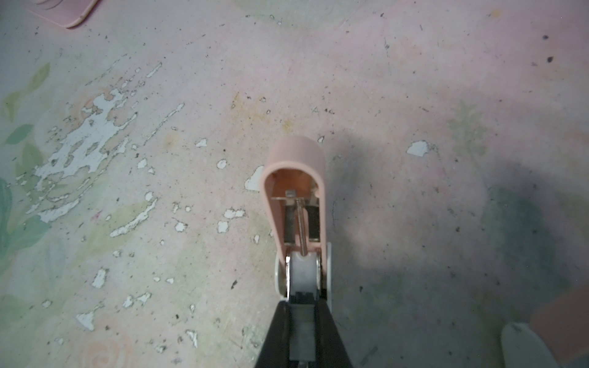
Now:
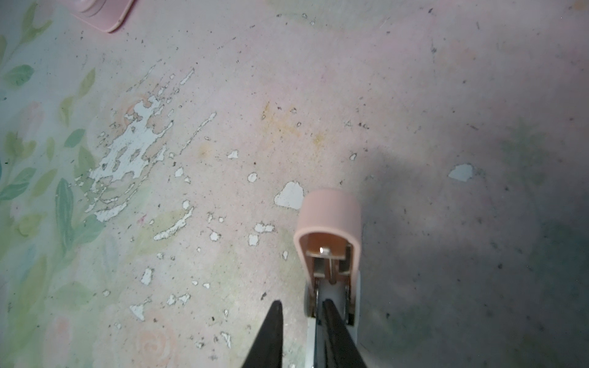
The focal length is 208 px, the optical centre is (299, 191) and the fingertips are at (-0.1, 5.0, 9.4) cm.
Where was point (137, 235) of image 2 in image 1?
[90, 233]
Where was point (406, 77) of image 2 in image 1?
[365, 68]
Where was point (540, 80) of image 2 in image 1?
[474, 70]
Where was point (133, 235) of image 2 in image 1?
[85, 234]
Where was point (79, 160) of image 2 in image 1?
[23, 157]
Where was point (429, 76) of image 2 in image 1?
[384, 68]
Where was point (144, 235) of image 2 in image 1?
[98, 232]
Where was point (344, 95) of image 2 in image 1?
[311, 85]
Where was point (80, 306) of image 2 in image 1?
[11, 324]
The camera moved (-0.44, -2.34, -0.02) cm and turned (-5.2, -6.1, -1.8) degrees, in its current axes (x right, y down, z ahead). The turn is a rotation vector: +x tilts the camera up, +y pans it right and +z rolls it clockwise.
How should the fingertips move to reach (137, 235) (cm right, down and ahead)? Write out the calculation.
Match in image 1: (90, 233)
Lens distortion: small
Corrected for the turn = (90, 233) rotated by (5.2, 6.1, 1.8) degrees = (132, 205)
Disparity in y = 205 - 235 = -30 px
Pixels from centre = 205 - 191 = 14 px
Depth = (focal length × move down - pixels from centre × move ahead) / disparity = (208 × (-2.34) - 14 × (-0.02)) / (-30) = (-486.72 - (-0.28)) / (-30) = -486.44 / (-30) = 16.2 cm
Right of the camera ≈ -12.7 cm
Down from the camera ≈ 3.2 cm
From the fingertips = (right, down, depth) - fingertips = (-12.7, 3.2, 16.2) - (-0.1, 5.0, 9.4) = (-12.6, -1.8, 6.8) cm
Between the fingers? no
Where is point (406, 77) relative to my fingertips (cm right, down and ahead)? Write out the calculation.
Match in image 1: (365, 68)
Lens distortion: small
Corrected for the turn = (365, 68) rotated by (5.2, 6.1, 1.8) degrees = (400, 38)
Disparity in y = 38 - 77 = -39 px
Pixels from centre = 38 - 191 = -153 px
Depth = (focal length × move down - pixels from centre × move ahead) / disparity = (208 × (-2.34) - (-153) × (-0.02)) / (-39) = (-486.72 - 3.06) / (-39) = -489.78 / (-39) = 12.6 cm
Right of the camera ≈ 6.5 cm
Down from the camera ≈ -6.6 cm
From the fingertips = (right, down, depth) - fingertips = (6.5, -6.6, 12.6) - (-0.1, 5.0, 9.4) = (6.6, -11.6, 3.2) cm
Between the fingers? no
